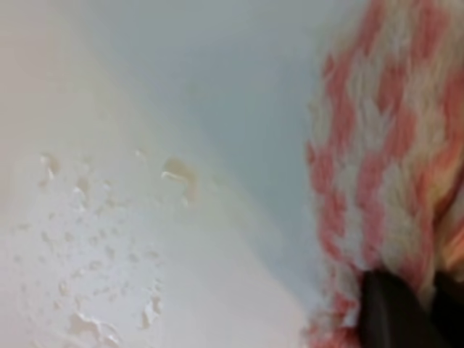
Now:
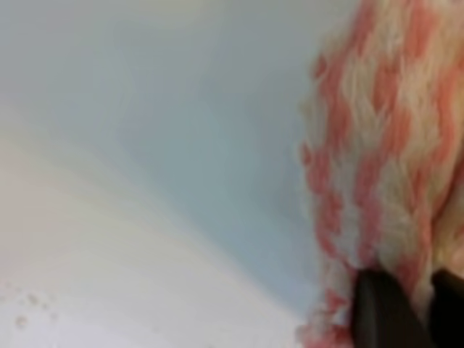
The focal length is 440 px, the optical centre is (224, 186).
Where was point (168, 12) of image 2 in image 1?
out of view
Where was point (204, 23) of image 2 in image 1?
out of view
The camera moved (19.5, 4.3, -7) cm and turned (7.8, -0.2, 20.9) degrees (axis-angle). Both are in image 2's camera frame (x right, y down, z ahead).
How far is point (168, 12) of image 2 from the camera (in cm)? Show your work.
Same point in image 1: out of view, so can't triangulate
Estimated depth ≈ 17.1 cm
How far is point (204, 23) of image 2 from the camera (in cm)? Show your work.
Same point in image 1: out of view, so can't triangulate
Estimated depth ≈ 16.8 cm
